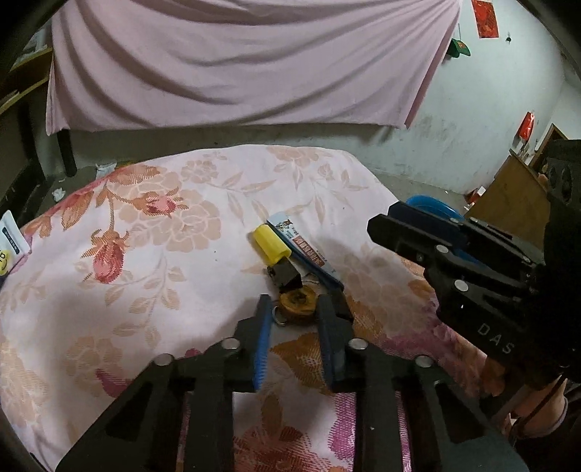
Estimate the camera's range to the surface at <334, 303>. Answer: 10.9 cm.
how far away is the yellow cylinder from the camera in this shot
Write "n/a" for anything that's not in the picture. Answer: 15.6 cm.
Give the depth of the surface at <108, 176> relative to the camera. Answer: 14.9 cm.
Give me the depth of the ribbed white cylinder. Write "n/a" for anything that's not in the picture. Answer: n/a
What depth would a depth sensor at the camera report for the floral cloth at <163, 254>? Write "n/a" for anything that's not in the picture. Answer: 12.9 cm.
